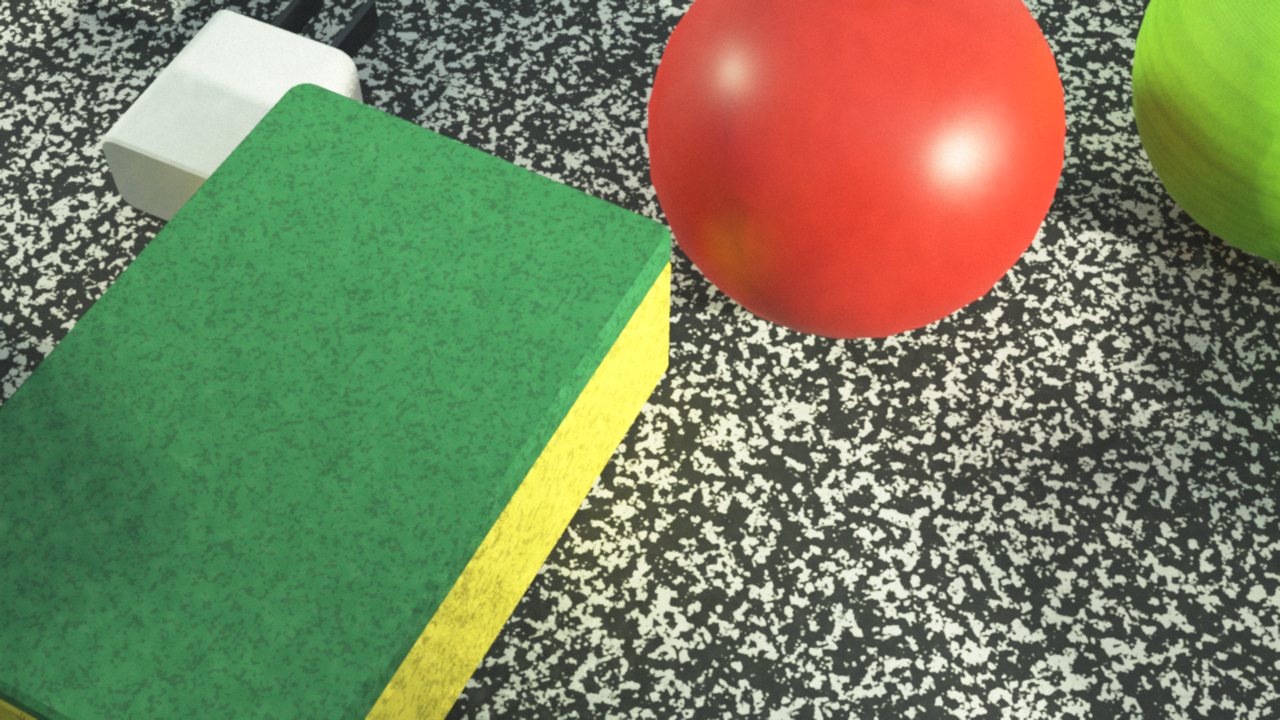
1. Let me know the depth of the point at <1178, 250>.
0.295 m
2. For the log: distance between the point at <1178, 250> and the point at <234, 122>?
0.166 m
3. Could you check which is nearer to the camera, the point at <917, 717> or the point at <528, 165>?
the point at <917, 717>
